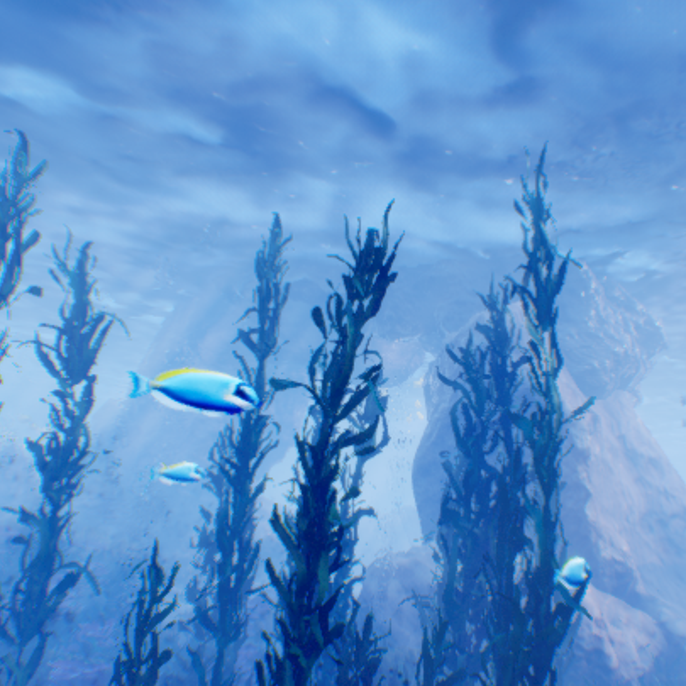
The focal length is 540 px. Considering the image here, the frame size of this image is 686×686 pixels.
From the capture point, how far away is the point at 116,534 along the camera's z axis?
2438 cm

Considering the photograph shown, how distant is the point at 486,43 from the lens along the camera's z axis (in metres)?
10.2

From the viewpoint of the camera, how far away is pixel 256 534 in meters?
23.5

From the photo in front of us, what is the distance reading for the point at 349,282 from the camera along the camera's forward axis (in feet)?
16.7

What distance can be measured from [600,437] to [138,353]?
34318 mm

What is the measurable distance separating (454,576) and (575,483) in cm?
597

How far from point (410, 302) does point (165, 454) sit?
1513cm

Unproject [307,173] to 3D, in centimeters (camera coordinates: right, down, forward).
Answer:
(-85, -454, 1527)

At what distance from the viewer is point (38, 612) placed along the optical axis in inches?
327

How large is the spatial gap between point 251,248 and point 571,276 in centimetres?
1135

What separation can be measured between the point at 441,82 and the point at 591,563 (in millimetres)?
11066

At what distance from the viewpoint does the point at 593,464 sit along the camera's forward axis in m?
14.2

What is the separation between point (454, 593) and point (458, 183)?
1080 cm

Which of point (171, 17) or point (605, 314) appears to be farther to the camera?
point (605, 314)

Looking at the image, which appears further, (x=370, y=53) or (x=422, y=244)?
(x=422, y=244)

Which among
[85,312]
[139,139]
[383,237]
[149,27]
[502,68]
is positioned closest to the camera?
[383,237]

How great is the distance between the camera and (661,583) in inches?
525

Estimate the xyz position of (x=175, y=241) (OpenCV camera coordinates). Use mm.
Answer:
(-5943, -3621, 20935)

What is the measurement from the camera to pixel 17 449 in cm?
2835

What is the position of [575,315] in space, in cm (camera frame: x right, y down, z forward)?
(769, -88, 1716)

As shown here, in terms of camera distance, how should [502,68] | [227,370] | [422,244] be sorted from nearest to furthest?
1. [502,68]
2. [422,244]
3. [227,370]

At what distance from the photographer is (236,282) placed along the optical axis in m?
23.0
